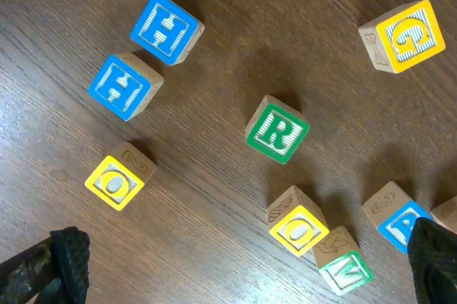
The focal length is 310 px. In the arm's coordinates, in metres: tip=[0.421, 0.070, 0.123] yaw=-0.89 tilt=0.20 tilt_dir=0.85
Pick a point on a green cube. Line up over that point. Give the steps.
Green cube: at (278, 128)
Where the gripper would land: (244, 135)
Offset right in the picture ≈ 0.021 m
Offset up in the picture ≈ 0.013 m
Picture right, in the arm's axes = (cos(yaw), sin(yaw)) = (cos(-0.89), sin(-0.89)) = (0.629, -0.777)
Picture up, in the arm's axes = (-sin(yaw), cos(yaw)) = (0.777, 0.629)
Move = offset right · picture right + offset up · picture up = 0.021 · (0.629, -0.777) + 0.013 · (0.777, 0.629) = (0.023, -0.008) m
Target = tip + move = (0.421, 0.070) + (0.023, -0.008) = (0.444, 0.062) m
Length of the move = √(0.023² + (-0.008)²) = 0.024 m
Lined up before moving (within 0.02 m)? 0.024 ≥ 0.02, so no
